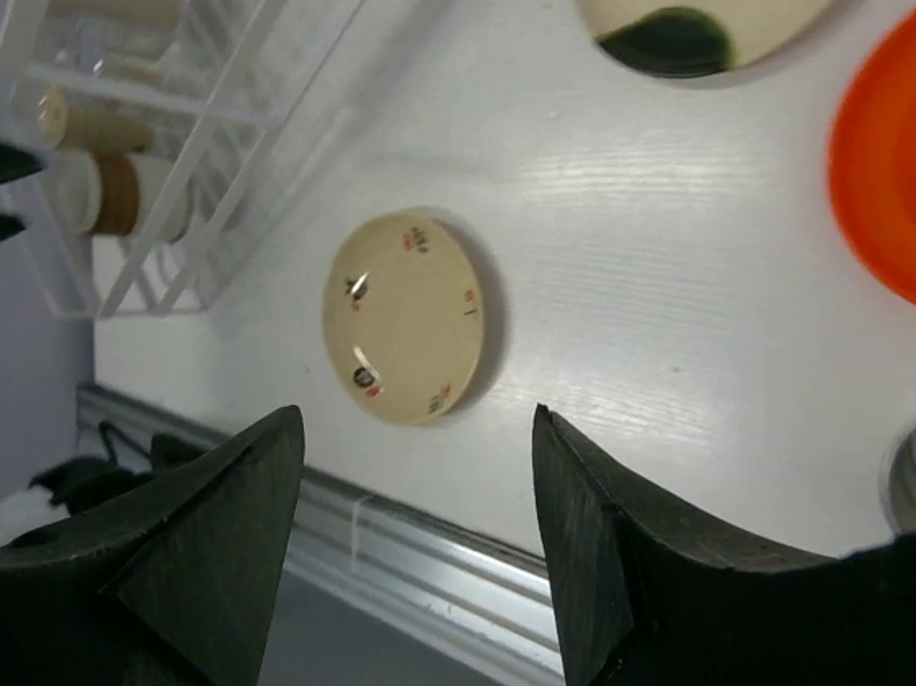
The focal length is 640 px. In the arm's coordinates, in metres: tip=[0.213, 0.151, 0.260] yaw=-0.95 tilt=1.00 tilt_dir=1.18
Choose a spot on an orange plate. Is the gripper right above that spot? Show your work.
Orange plate: pixel (890, 128)
Going straight down, the gripper lands at: (727, 350)
Offset right in the image ~ 0.069 m
Offset up in the image ~ 0.105 m
Image right, in the arm's axes = (cos(yaw), sin(yaw)) = (cos(-0.95), sin(-0.95)) = (0.582, -0.813)
Image up, in the arm's axes = (-sin(yaw), cos(yaw)) = (0.813, 0.582)
Move = offset right * image right + offset up * image up = 0.069 * (0.582, -0.813) + 0.105 * (0.813, 0.582) = (0.126, 0.005) m
Target = tip + move = (0.213, 0.151) + (0.126, 0.005) = (0.339, 0.156) m
Distance to move = sqrt(0.126**2 + 0.005**2) = 0.126 m
Lined up (within 0.02 m)? 0.126 >= 0.02, so no
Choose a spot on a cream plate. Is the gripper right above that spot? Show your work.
Cream plate: pixel (404, 322)
Going straight down, the gripper lands at: (727, 350)
Offset right in the image ~ -0.221 m
Offset up in the image ~ 0.008 m
Image right, in the arm's axes = (cos(yaw), sin(yaw)) = (cos(-0.95), sin(-0.95)) = (0.582, -0.813)
Image up, in the arm's axes = (-sin(yaw), cos(yaw)) = (0.813, 0.582)
Move = offset right * image right + offset up * image up = -0.221 * (0.582, -0.813) + 0.008 * (0.813, 0.582) = (-0.122, 0.184) m
Target = tip + move = (0.213, 0.151) + (-0.122, 0.184) = (0.091, 0.335) m
Distance to move = sqrt((-0.122)**2 + 0.184**2) = 0.221 m
Lined up (within 0.02 m)? 0.221 >= 0.02, so no
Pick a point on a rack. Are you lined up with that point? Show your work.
Rack: pixel (266, 20)
Going straight down, the gripper lands at: (727, 350)
Offset right in the image ~ -0.241 m
Offset up in the image ~ 0.197 m
Image right, in the arm's axes = (cos(yaw), sin(yaw)) = (cos(-0.95), sin(-0.95)) = (0.582, -0.813)
Image up, in the arm's axes = (-sin(yaw), cos(yaw)) = (0.813, 0.582)
Move = offset right * image right + offset up * image up = -0.241 * (0.582, -0.813) + 0.197 * (0.813, 0.582) = (0.020, 0.311) m
Target = tip + move = (0.213, 0.151) + (0.020, 0.311) = (0.233, 0.462) m
Distance to move = sqrt(0.020**2 + 0.311**2) = 0.312 m
Lined up (within 0.02 m)? 0.312 >= 0.02, so no
